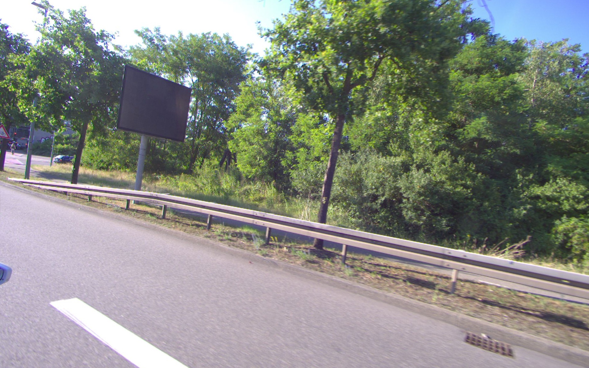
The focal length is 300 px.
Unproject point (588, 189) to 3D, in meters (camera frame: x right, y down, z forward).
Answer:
(10.11, -0.10, 10.44)

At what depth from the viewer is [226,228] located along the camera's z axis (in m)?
9.07

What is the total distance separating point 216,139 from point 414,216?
89.6 ft

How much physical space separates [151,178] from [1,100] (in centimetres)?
1022

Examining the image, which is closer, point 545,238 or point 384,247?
point 384,247

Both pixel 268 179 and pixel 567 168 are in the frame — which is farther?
pixel 268 179

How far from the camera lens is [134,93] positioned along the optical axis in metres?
10.5

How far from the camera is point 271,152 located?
61.5 feet

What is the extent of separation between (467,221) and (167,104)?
11488mm

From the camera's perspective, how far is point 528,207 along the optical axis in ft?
32.4

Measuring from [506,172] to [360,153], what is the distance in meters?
5.92

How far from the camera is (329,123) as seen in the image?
7264 mm

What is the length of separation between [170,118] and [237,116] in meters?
9.83

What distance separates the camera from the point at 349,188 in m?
11.2

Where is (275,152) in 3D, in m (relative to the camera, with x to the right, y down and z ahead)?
(-1.31, -2.47, 19.58)

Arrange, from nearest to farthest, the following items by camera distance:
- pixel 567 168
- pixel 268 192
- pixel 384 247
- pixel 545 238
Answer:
1. pixel 384 247
2. pixel 545 238
3. pixel 567 168
4. pixel 268 192

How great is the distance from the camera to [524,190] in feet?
35.9

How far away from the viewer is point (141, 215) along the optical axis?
9.20 meters

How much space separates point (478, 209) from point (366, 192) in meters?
4.05

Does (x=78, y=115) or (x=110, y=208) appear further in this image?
(x=78, y=115)

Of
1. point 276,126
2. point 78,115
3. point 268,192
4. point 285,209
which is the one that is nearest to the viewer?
point 78,115

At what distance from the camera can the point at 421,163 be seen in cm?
1192

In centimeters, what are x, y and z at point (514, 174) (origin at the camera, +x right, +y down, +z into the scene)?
(836, -66, 1155)
